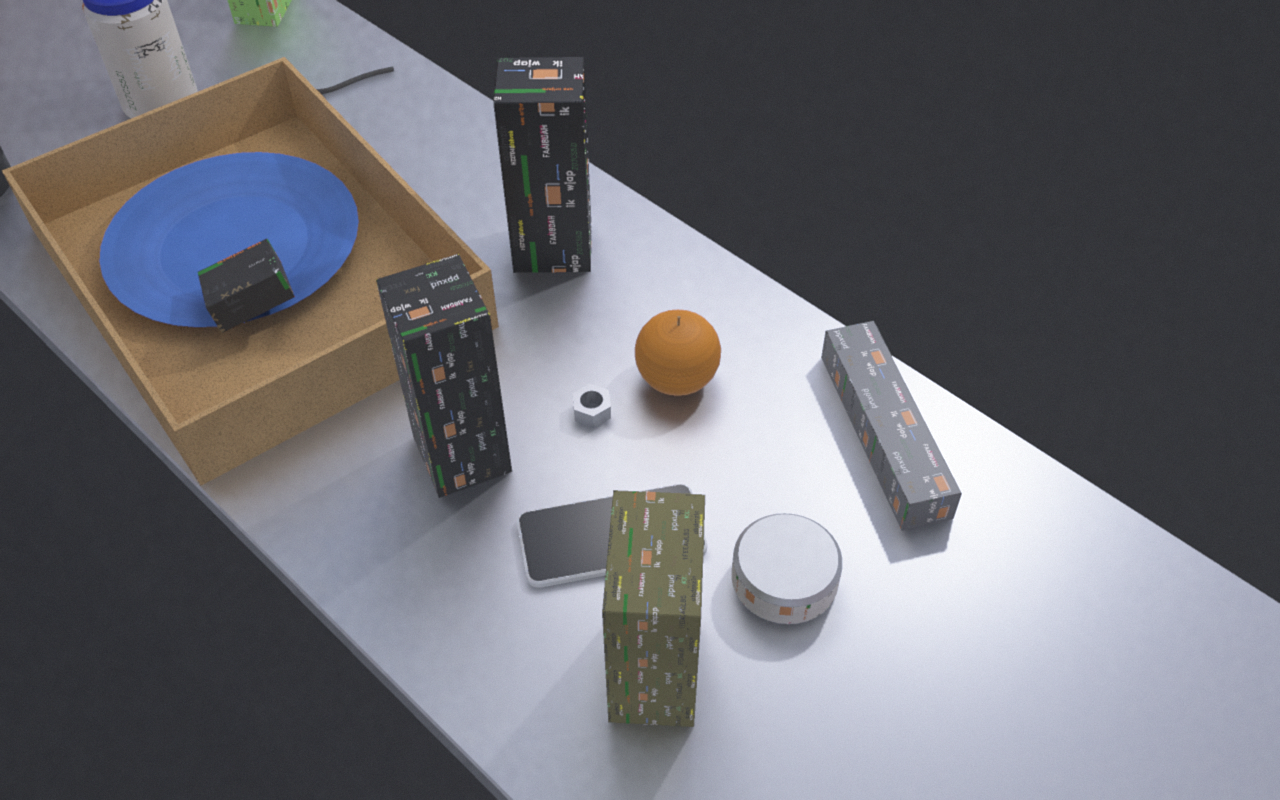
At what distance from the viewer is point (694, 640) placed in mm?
811

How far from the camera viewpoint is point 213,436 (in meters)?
1.024

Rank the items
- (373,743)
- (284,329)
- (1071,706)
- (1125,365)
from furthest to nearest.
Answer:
1. (1125,365)
2. (373,743)
3. (284,329)
4. (1071,706)

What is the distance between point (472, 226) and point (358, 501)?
1.122ft

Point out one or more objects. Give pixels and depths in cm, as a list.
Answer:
- box (544, 162): 110.5 cm

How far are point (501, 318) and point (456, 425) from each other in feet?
0.701

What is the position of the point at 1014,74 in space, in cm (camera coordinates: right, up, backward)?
(88.8, 77.2, -295.3)

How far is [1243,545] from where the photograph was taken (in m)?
2.115

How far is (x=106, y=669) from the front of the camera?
6.493ft

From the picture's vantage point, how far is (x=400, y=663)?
3.103 feet

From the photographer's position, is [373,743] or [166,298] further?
[373,743]

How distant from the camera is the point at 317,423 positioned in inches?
43.05

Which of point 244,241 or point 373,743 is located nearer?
point 244,241

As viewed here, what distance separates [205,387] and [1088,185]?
7.014 ft

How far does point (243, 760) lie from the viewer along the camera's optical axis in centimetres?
188.2

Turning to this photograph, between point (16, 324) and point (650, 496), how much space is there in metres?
2.042

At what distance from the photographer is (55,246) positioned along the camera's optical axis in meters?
1.130

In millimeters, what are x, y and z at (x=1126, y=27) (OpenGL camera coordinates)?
(1200, 919, -3071)
